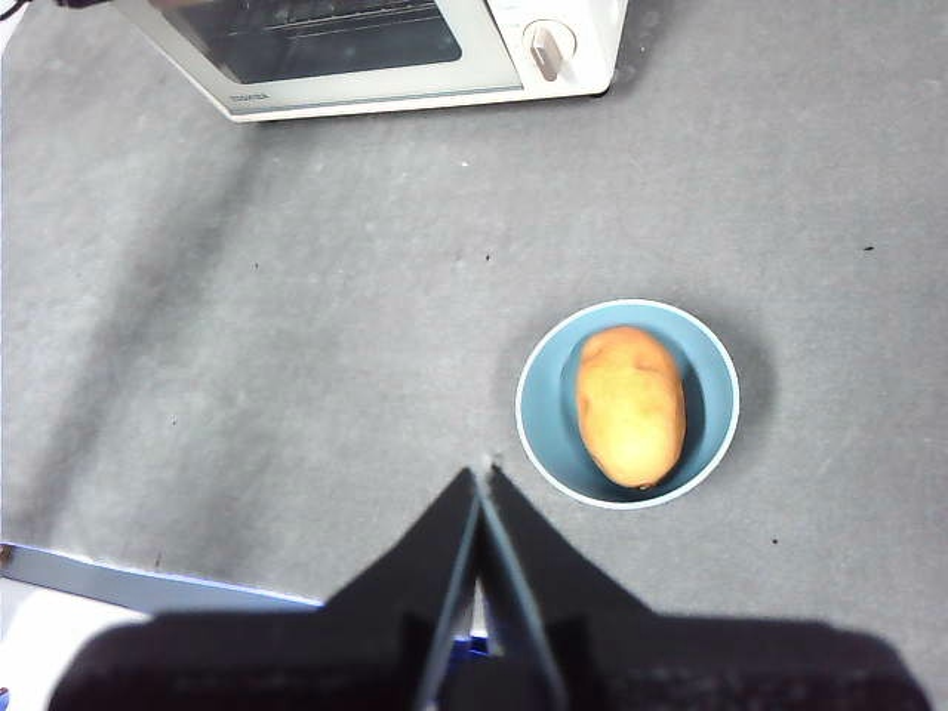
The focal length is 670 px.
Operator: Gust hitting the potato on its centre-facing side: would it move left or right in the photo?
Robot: right
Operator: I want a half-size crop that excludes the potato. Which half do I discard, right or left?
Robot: right
